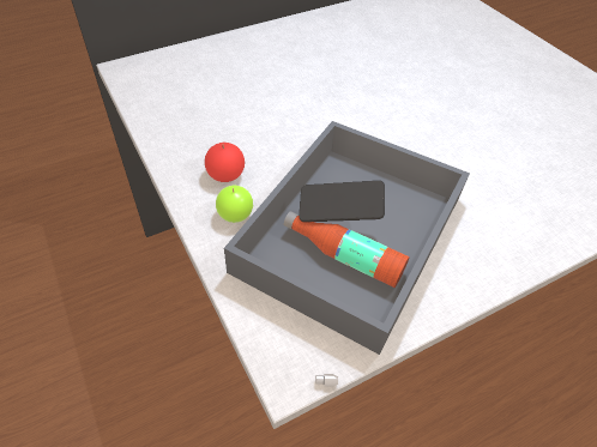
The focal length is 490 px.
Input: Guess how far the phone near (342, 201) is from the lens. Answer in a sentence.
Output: In camera coordinates, the phone near (342, 201) has a depth of 35.1 in.
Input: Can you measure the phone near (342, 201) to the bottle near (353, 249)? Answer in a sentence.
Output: The Euclidean distance from the phone near (342, 201) to the bottle near (353, 249) measures 3.6 in.
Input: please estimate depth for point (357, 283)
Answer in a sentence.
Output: Point (357, 283) appears at a camera distance of 34.6 in.
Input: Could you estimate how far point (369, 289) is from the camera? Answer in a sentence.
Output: The estimated depth of point (369, 289) from the camera is 34.4 in.
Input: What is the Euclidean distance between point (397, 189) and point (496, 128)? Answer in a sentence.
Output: The direct distance between point (397, 189) and point (496, 128) works out to 13.2 in.
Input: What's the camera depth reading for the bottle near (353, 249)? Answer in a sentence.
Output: Along the camera's viewing axis, the bottle near (353, 249) is 33.8 in out.
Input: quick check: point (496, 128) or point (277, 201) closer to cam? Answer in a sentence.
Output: Of point (496, 128) and point (277, 201), the shallower in depth is point (277, 201).
